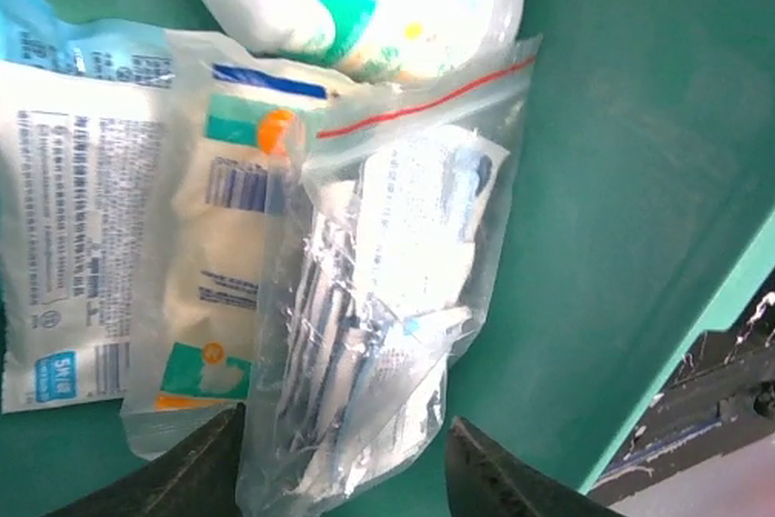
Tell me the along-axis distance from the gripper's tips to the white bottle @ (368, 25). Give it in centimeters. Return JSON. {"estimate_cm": 5.8}
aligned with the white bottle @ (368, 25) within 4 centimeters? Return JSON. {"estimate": false}
